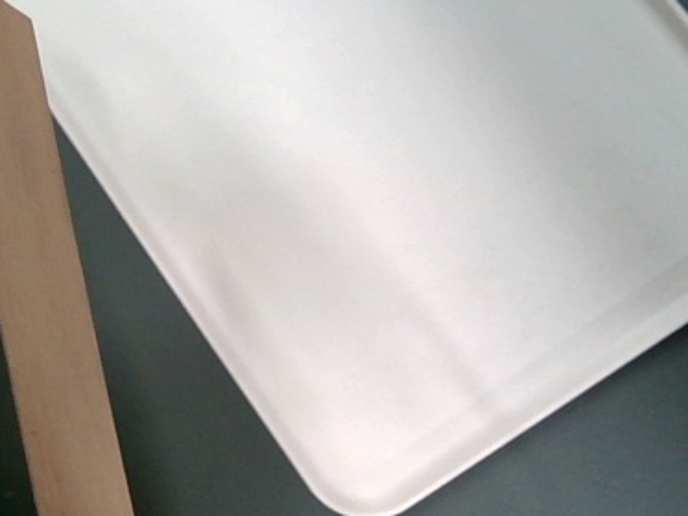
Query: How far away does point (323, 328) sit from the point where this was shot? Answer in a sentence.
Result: The estimated depth of point (323, 328) from the camera is 0.359m.
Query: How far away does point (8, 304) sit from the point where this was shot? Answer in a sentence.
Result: The estimated depth of point (8, 304) from the camera is 0.179m.
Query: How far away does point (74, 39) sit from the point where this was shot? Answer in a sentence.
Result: The estimated depth of point (74, 39) from the camera is 0.391m.
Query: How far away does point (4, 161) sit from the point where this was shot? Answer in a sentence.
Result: The estimated depth of point (4, 161) from the camera is 0.196m.
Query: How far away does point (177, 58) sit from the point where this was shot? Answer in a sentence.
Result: The estimated depth of point (177, 58) from the camera is 0.381m.
